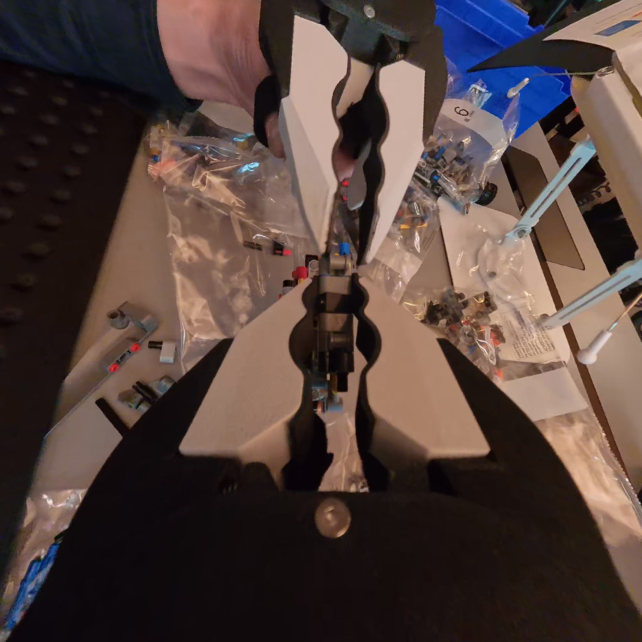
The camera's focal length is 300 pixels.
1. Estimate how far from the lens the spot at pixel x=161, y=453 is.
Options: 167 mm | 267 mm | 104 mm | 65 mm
65 mm
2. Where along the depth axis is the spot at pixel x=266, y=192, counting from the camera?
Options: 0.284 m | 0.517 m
0.284 m
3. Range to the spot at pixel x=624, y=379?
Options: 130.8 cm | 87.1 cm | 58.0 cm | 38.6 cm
38.6 cm
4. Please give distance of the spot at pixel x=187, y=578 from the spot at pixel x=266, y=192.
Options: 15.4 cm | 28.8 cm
28.8 cm
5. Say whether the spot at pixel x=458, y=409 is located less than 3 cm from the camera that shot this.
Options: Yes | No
No
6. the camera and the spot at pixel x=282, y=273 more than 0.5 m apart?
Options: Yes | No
No
